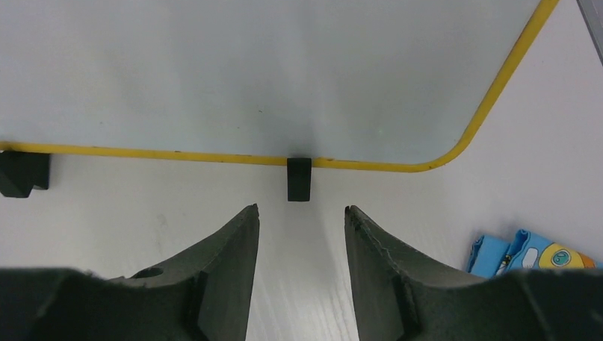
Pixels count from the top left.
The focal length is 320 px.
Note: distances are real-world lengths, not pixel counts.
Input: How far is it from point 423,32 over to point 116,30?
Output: I get 0.119 m.
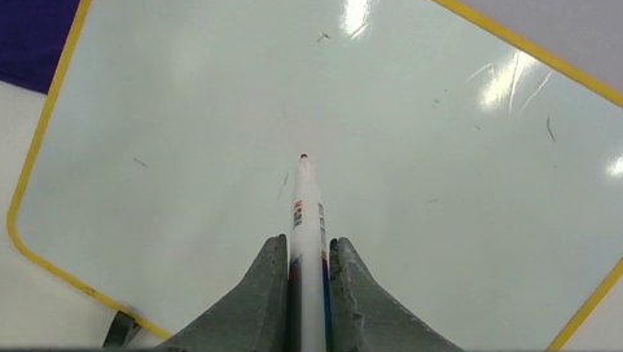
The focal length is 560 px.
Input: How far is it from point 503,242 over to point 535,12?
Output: I get 0.412 m.
